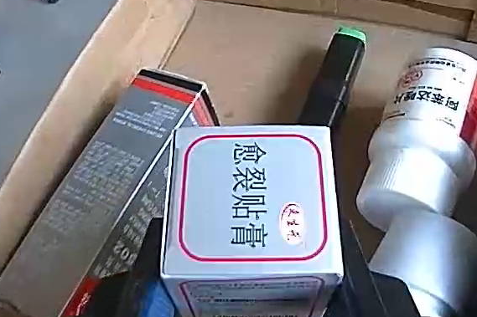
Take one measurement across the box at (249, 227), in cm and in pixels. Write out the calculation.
True size ≈ 3.3 cm
Edges: (166, 227), (338, 227)
Apparent size = 338 − 166 = 172 px
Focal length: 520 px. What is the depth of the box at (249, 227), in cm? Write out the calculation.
Depth = focal length × true size ÷ apparent size = 520 × 3.3 ÷ 172 = 10.0 cm
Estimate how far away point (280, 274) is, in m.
0.09
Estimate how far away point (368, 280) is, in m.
0.09
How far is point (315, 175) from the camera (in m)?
0.10
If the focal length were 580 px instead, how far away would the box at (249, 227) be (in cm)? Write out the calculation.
Depth = focal length × true size ÷ apparent size = 580 × 3.3 ÷ 172 = 11.1 cm
